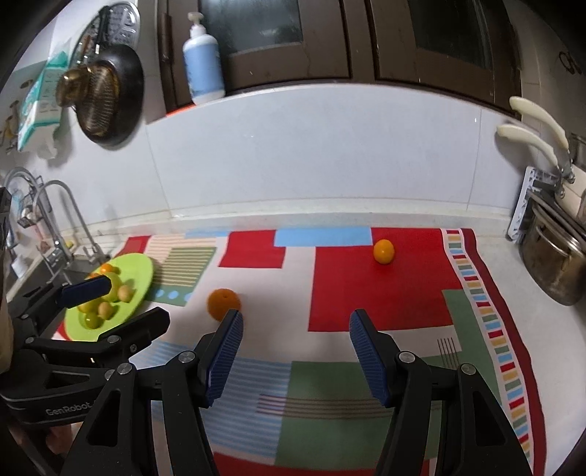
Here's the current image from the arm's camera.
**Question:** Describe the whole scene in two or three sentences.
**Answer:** A kitchen counter is covered with a patterned mat, with two orange fruits resting on it and a green plate of fruit to the left. A sink with metal faucets and hanging pans are on the left side, and metal pots stand on the right. Black robot grippers reach in from the bottom of the view.

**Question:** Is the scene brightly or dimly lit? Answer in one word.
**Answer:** Brightly

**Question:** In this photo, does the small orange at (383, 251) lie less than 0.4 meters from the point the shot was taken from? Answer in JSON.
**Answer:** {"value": true}

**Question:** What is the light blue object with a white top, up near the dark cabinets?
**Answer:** It is a pump bottle.

